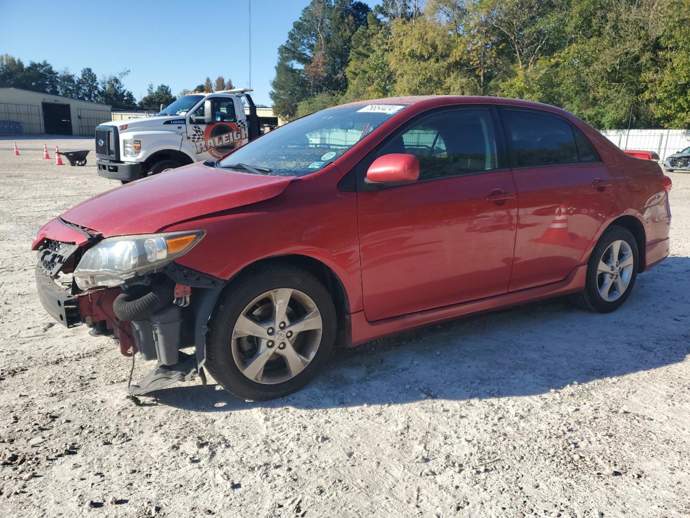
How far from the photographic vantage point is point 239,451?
9.21 feet

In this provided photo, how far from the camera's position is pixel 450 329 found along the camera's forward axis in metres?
4.50

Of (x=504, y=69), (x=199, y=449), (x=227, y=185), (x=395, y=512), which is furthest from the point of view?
(x=504, y=69)

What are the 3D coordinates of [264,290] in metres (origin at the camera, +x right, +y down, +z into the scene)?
(-0.44, 0.17, 3.14)

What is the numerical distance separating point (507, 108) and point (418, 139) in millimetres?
966

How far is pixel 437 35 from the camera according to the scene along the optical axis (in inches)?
1590

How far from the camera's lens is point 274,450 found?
2824mm

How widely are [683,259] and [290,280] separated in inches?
225

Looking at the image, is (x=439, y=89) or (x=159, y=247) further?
(x=439, y=89)

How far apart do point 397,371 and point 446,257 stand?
0.81 m

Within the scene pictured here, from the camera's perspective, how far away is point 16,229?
8273 millimetres

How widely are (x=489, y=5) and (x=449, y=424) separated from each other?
1556 inches

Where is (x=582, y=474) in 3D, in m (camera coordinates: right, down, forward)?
(1.11, 1.00, 2.66)

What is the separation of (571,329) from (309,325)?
2354 millimetres

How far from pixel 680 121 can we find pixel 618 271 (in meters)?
31.5

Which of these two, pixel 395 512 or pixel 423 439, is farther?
pixel 423 439

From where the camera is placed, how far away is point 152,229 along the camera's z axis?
2955 millimetres

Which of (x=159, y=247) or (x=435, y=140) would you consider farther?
(x=435, y=140)

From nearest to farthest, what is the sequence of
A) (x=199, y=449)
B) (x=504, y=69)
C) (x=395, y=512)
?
(x=395, y=512)
(x=199, y=449)
(x=504, y=69)

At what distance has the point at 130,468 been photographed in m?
2.66

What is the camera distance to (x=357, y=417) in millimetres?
3158

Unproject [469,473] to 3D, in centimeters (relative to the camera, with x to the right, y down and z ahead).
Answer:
(58, 100, 266)

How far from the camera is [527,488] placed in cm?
256
